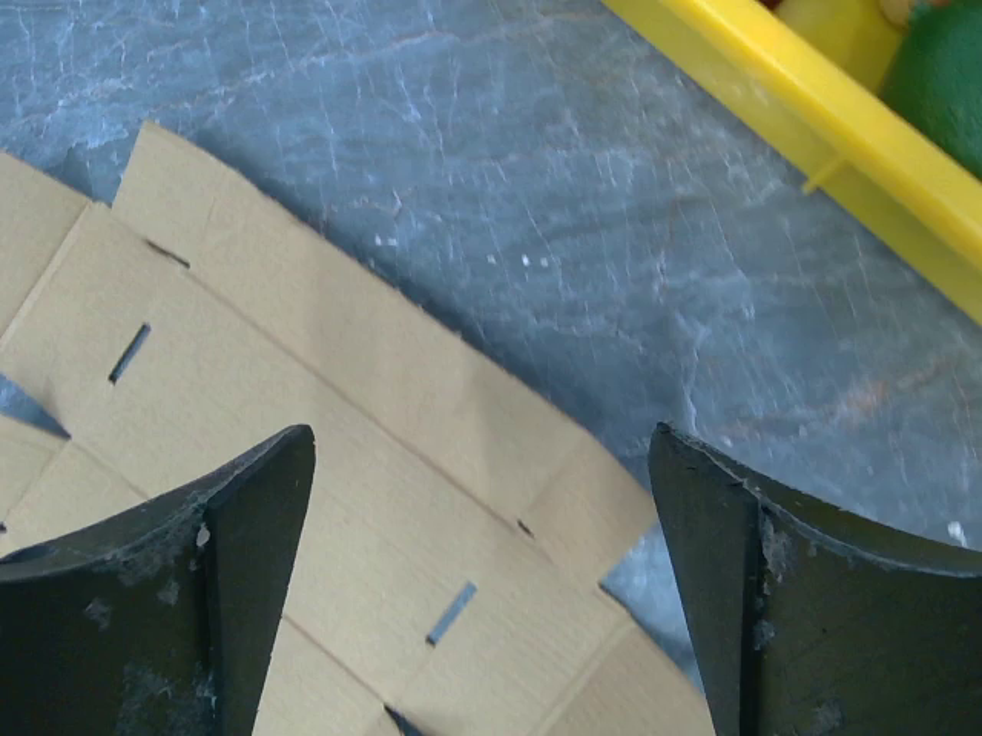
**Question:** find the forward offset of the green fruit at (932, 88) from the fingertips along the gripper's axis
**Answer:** Estimated 9.0 cm.

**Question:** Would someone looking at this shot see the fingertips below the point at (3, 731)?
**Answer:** No.

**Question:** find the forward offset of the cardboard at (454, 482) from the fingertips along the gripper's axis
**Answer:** Roughly 3.6 cm.

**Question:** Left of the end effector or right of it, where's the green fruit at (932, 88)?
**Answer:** Right, no doubt.

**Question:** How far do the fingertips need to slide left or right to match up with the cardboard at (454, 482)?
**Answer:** 1.0 cm to the left, more or less.

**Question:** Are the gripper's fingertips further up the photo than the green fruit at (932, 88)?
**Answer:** No.

